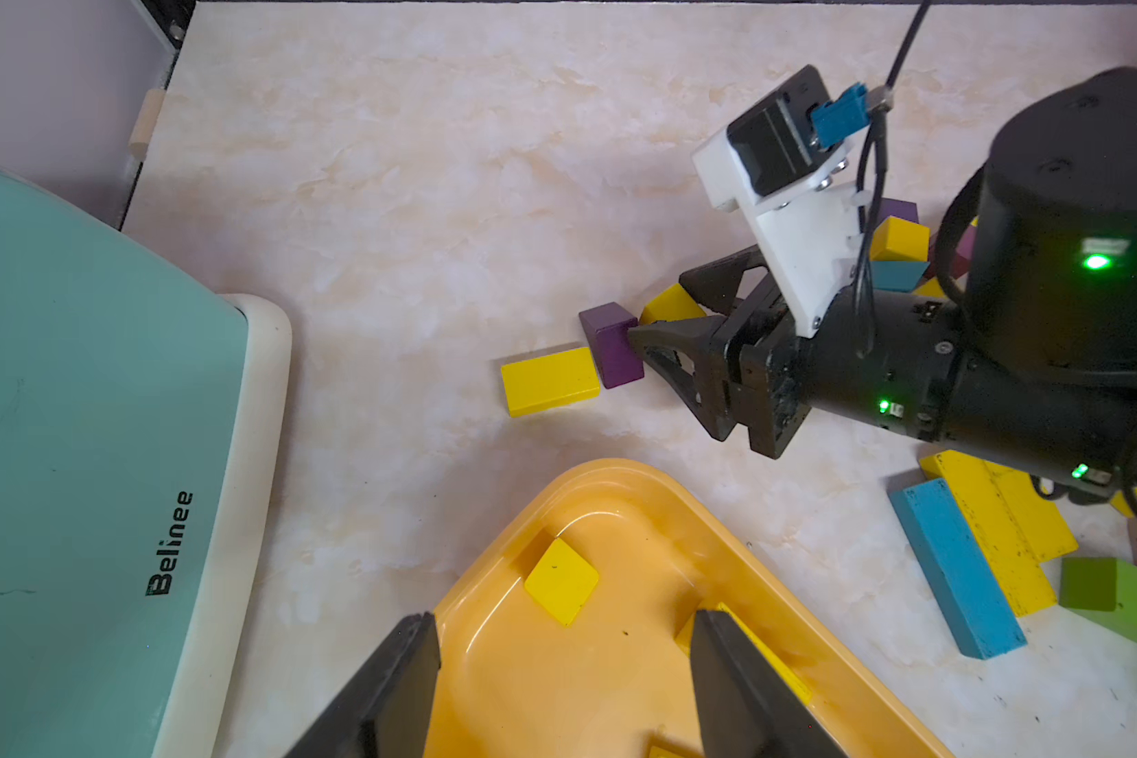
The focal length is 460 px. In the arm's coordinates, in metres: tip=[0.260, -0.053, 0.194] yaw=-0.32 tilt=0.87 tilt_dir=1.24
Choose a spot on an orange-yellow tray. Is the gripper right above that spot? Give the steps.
Orange-yellow tray: at (537, 700)
Where the gripper would land: (555, 610)
Gap right in the image ≈ -0.009 m
Gap up in the image ≈ -0.042 m
Image right, in the arm's axes = (cos(yaw), sin(yaw)) = (cos(-0.32), sin(-0.32)) = (0.949, -0.315)
Image up, in the arm's axes = (-sin(yaw), cos(yaw)) = (0.315, 0.949)
Move = gap right × image right + gap up × image up = -0.009 × (0.949, -0.315) + (-0.042) × (0.315, 0.949) = (-0.022, -0.037) m
New position = tip + move = (0.260, -0.053) + (-0.022, -0.037) = (0.238, -0.090) m
Length of the move = √((-0.022)² + (-0.037)²) = 0.043 m
Lined up (within 0.02 m)? 0.043 ≥ 0.02, so no
